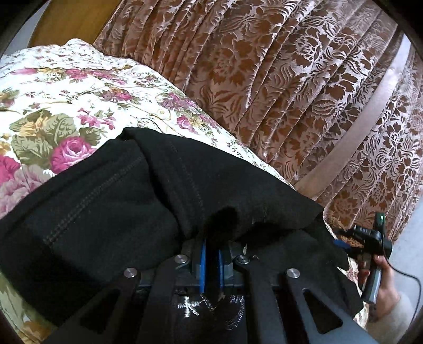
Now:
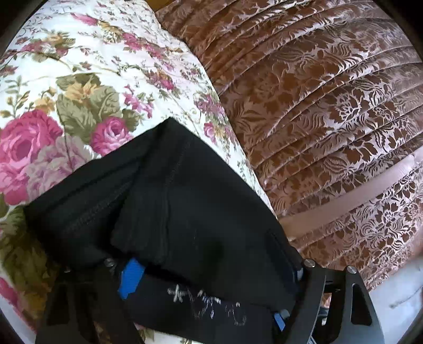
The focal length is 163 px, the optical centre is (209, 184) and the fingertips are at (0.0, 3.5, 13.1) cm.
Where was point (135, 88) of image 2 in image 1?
[90, 109]
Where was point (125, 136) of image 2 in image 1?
[89, 151]
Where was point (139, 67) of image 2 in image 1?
[89, 91]
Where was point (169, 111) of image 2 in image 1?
[132, 117]
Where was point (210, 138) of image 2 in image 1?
[187, 129]
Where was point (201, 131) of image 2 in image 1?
[175, 125]
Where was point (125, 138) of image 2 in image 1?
[88, 153]
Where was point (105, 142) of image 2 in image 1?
[66, 162]
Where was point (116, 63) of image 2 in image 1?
[65, 95]
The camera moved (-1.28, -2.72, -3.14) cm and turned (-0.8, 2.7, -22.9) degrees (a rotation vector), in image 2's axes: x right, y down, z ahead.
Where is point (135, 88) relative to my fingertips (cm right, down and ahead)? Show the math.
Match in image 1: (90, 109)
Lens distortion: too large to triangulate
Depth by eye ≈ 17.9 cm
Right of the camera ≈ -10.3 cm
Down from the camera ≈ -13.3 cm
From the fingertips = (right, down, depth) - fingertips = (-10.3, -13.3, 17.9) - (0.0, 3.5, 13.1) = (-10.3, -16.8, 4.8) cm
Between the fingers? no
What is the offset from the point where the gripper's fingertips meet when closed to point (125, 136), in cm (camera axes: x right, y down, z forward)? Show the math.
Match in image 1: (89, 151)
Lens distortion: too large to triangulate
Depth by eye ≈ 14.3 cm
Right of the camera ≈ -8.4 cm
Down from the camera ≈ -4.8 cm
From the fingertips = (right, down, depth) - fingertips = (-8.4, -4.8, 14.3) - (0.0, 3.5, 13.1) = (-8.4, -8.3, 1.2) cm
Between the fingers? no
